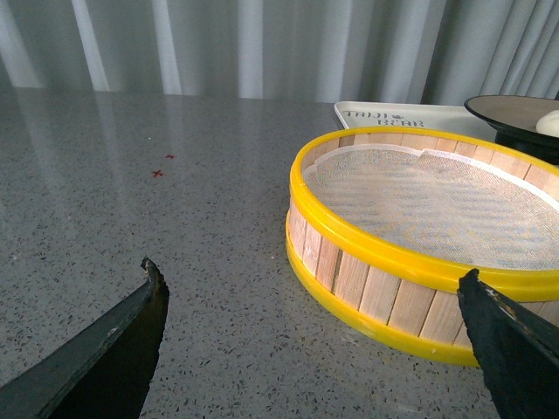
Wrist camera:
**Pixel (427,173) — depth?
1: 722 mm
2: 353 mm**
2

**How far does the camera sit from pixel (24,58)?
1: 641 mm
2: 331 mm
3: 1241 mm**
1

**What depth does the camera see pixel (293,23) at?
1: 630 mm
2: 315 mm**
1

